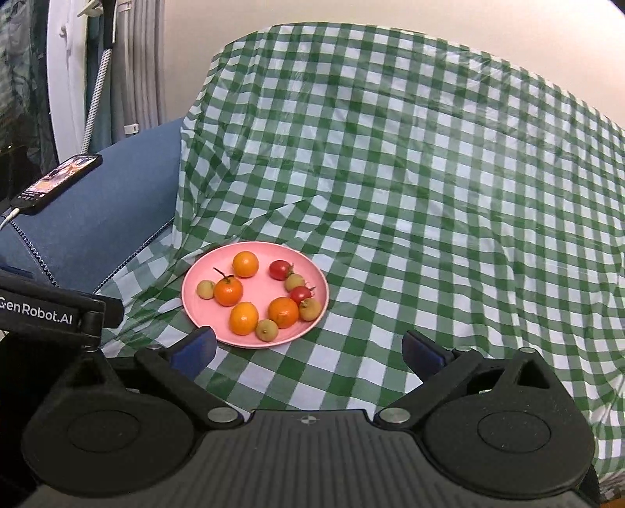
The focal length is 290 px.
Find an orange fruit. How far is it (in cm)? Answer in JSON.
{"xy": [283, 311], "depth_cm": 35.2}
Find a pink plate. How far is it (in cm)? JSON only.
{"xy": [261, 288], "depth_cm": 41.3}
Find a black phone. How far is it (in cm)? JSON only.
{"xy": [79, 163], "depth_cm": 32.4}
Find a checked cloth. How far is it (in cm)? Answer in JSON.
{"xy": [452, 193], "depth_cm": 57.9}
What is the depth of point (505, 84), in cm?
50.7
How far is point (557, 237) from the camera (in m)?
0.482
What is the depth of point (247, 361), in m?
0.323
